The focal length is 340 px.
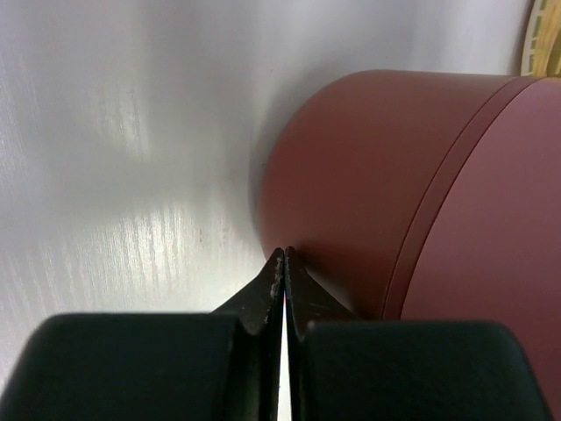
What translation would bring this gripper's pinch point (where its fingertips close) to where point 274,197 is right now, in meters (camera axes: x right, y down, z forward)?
(-0.003, -0.025, 0.016)

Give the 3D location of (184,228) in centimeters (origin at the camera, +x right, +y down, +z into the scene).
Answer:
(-4.9, 0.8, 16.8)

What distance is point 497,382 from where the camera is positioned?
0.099ft

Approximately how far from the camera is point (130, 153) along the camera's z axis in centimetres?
14.0

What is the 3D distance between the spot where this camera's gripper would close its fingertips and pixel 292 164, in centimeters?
4.1

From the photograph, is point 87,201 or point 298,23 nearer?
point 87,201

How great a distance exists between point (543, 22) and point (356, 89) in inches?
10.72

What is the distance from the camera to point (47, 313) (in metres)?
0.142

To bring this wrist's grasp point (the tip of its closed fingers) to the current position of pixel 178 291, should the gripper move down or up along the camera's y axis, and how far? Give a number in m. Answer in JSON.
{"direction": "down", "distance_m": 0.023}

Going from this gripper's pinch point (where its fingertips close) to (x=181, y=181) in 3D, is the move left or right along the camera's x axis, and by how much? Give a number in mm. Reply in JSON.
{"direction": "left", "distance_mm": 46}

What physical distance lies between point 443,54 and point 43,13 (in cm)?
24.2

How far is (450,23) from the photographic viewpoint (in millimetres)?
239

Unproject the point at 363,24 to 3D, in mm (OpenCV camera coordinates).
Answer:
(44, -105, 191)

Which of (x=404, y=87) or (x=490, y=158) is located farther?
(x=404, y=87)

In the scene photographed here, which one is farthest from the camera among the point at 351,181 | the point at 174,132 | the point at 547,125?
the point at 174,132

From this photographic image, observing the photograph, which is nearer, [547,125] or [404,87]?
[547,125]

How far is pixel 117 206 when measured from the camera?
0.472ft

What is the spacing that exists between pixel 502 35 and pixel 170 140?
0.980ft

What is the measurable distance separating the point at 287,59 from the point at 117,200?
10.4 cm

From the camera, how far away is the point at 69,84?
11.9 cm

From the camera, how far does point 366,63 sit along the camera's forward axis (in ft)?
0.668

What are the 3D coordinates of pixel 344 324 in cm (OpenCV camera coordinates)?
(0.6, 1.1, 3.4)

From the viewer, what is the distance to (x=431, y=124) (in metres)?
0.111

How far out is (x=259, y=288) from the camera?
9.7 centimetres

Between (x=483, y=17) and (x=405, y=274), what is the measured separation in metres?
0.262

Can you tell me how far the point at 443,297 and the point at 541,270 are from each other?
2.4 centimetres

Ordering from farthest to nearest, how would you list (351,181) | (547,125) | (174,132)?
(174,132) → (351,181) → (547,125)
